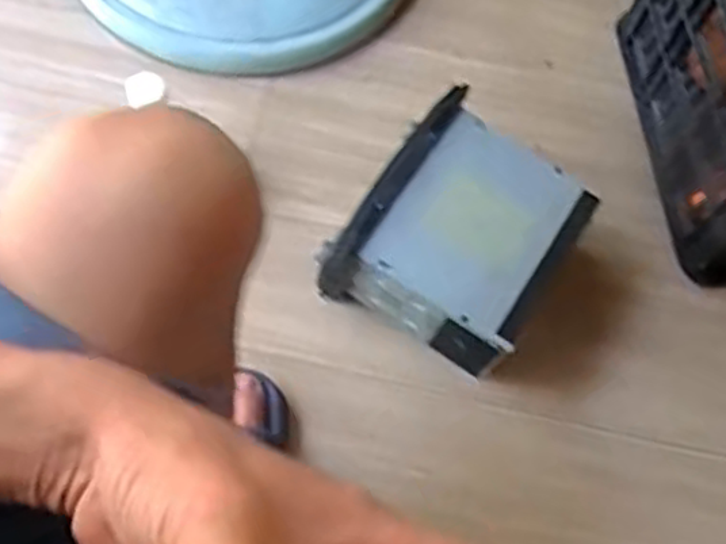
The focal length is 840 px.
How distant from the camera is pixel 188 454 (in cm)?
24.6

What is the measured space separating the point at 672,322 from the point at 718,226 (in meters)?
0.102

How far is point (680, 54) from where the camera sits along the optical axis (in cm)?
80.5

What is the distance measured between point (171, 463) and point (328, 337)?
545 mm

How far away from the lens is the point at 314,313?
791 mm

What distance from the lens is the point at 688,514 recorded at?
2.450ft

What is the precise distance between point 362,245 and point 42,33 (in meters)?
0.449

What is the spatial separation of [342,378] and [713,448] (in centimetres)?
35.1

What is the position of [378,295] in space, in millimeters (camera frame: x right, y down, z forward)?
(14, 22, 768)

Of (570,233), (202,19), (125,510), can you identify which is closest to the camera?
(125,510)

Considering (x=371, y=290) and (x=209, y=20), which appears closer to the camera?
(x=371, y=290)

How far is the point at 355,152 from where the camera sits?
859 millimetres

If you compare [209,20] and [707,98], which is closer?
[707,98]

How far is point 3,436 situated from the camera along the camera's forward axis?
275 millimetres

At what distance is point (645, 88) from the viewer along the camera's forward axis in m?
0.883

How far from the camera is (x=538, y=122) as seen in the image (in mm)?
878

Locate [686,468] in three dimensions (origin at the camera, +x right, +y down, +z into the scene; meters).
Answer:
(0.297, 0.181, 0.761)

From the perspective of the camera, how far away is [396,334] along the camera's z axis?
0.790 metres

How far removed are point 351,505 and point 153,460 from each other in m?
0.062

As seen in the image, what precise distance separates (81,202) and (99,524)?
0.455 ft

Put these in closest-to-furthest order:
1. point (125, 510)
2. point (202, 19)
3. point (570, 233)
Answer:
point (125, 510)
point (570, 233)
point (202, 19)

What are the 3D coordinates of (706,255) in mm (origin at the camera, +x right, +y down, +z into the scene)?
(329, -16, 793)
